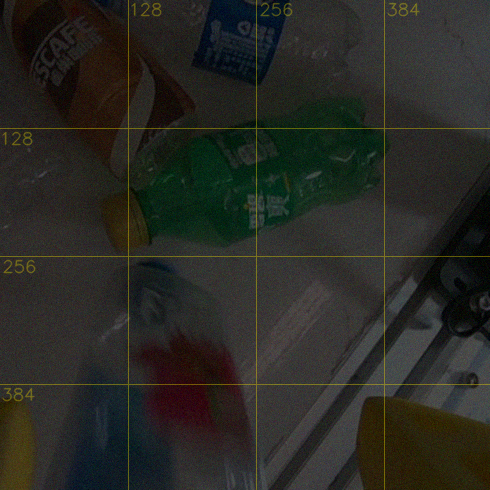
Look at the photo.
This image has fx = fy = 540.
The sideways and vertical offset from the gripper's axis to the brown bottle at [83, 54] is 53 millimeters left and 33 millimeters up.
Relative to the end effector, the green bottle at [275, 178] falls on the right.
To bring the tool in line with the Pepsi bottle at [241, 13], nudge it right.
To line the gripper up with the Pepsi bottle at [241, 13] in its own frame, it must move 49 millimeters up.
